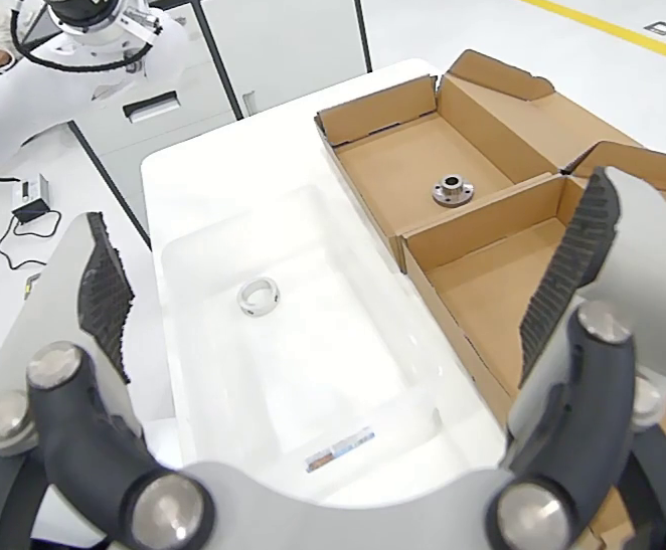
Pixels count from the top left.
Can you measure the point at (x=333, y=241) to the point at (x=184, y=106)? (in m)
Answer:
0.68 m
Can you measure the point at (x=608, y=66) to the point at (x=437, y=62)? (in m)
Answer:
0.85 m
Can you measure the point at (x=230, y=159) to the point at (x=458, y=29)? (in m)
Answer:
2.32 m
